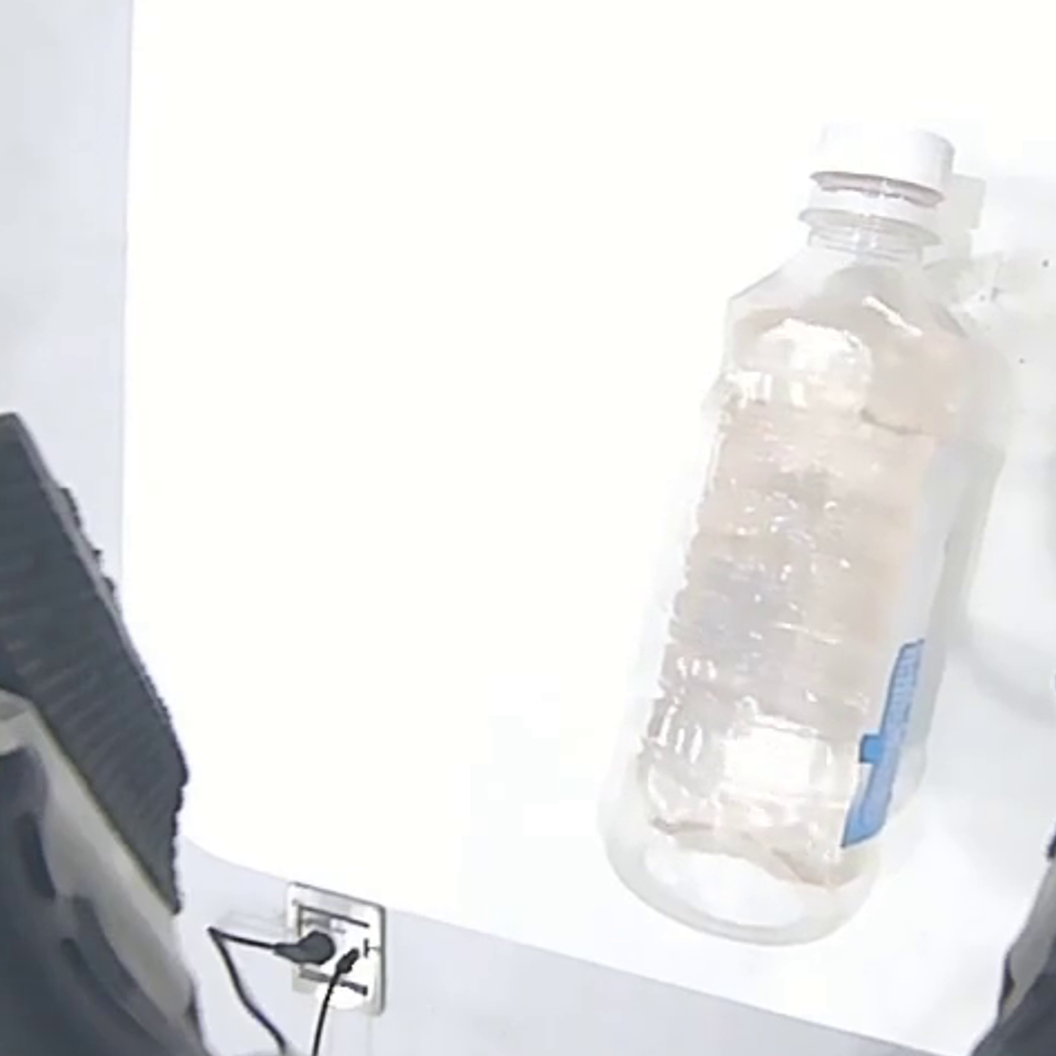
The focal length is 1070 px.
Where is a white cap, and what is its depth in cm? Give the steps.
Pixel: (912, 161)
Opposite edges: (818, 146), (949, 171)
Size in the image = sqrt((949 - 818)**2 + (171 - 146)**2) = 133 px
True size ~ 3.3 cm
Distance = focal length * true size / size in the image = 1070 * 3.3 / 133 = 26.5 cm
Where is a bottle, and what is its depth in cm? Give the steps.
Pixel: (765, 774)
Opposite edges: (723, 931), (922, 131)
Size in the image = sqrt((922 - 723)**2 + (931 - 131)**2) = 824 px
True size ~ 21.3 cm
Distance = focal length * true size / size in the image = 1070 * 21.3 / 824 = 27.7 cm
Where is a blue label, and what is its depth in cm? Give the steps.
Pixel: (883, 740)
Opposite edges: (863, 840), (902, 648)
Size in the image = sqrt((902 - 863)**2 + (840 - 648)**2) = 196 px
True size ~ 4.4 cm
Distance = focal length * true size / size in the image = 1070 * 4.4 / 196 = 24.0 cm
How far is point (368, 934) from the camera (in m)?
1.06
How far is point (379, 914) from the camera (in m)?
1.06
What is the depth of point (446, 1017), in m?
1.04
